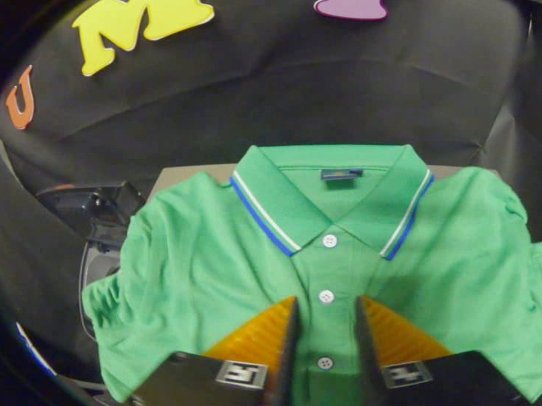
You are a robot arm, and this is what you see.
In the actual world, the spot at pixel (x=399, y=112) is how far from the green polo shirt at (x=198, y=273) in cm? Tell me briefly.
About 57.5 cm.
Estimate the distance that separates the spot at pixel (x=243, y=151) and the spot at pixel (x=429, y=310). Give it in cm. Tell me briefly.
65.3 cm
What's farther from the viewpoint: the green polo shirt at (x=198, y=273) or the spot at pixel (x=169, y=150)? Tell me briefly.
The spot at pixel (x=169, y=150).
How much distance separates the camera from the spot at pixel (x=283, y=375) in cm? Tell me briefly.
Roughly 6.2 cm from the viewpoint.
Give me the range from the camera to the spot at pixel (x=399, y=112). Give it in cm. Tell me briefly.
Looks like 48.1 cm.
